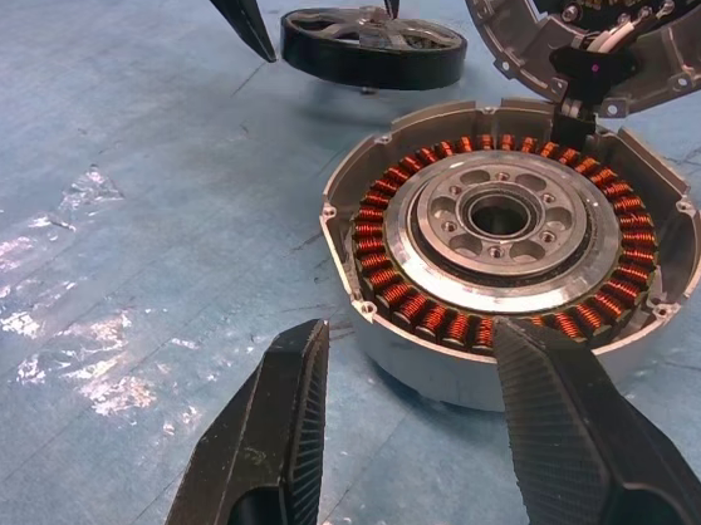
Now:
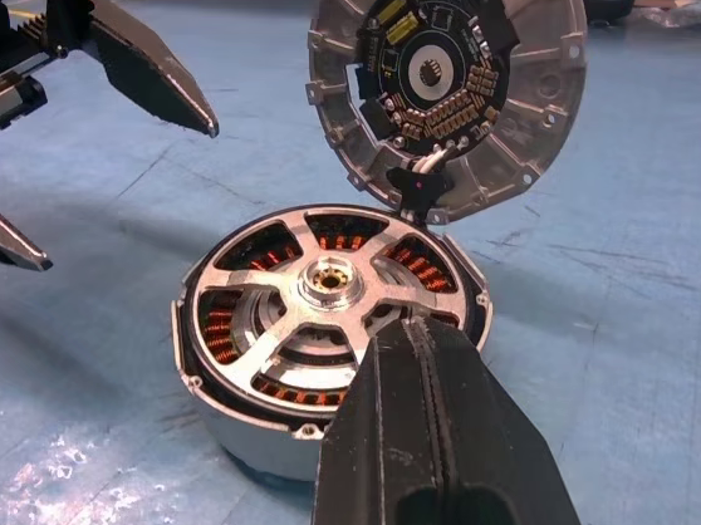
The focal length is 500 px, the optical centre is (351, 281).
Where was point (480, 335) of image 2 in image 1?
[693, 250]
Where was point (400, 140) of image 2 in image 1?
[572, 10]
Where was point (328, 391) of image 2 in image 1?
[517, 314]
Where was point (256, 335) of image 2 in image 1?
[420, 253]
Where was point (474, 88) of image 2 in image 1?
out of view
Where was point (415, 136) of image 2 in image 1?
[595, 4]
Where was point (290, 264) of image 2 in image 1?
[442, 169]
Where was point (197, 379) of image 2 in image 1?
[370, 305]
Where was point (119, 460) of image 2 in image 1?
hidden
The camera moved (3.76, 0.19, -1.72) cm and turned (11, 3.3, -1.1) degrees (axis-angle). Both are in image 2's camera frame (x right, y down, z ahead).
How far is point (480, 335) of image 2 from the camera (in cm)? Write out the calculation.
In image 1: (693, 250)
Lens distortion: small
With the camera's turn undone = (693, 250) rotated by (-11, -3.3, 1.1) degrees = (654, 352)
Shift in x = 654 - 480 = 174 px
Pixels from centre = 654 - 351 = 303 px
Depth = (focal length * move right - pixels from centre * move ahead) / shift = (500 * 3.76 - 303 * (-1.72)) / 174 = (1880 - (-521.16)) / 174 = 2401.16 / 174 = 13.8 cm
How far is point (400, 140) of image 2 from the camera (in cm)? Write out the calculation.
In image 1: (572, 10)
Lens distortion: small
With the camera's turn undone = (572, 10) rotated by (-11, -3.3, 1.1) degrees = (527, 132)
Shift in x = 527 - 400 = 127 px
Pixels from centre = 527 - 351 = 176 px
Depth = (focal length * move right - pixels from centre * move ahead) / shift = (500 * 3.76 - 176 * (-1.72)) / 127 = (1880 - (-302.72)) / 127 = 2182.72 / 127 = 17.2 cm
